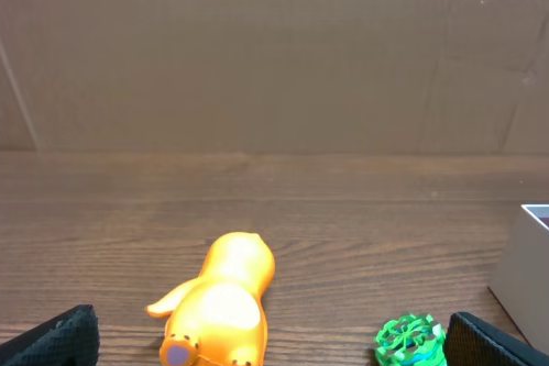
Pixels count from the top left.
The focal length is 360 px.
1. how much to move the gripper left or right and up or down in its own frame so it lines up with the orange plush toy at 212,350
Left: 36 mm; down: 100 mm.
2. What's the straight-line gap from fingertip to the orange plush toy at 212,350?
132 mm.
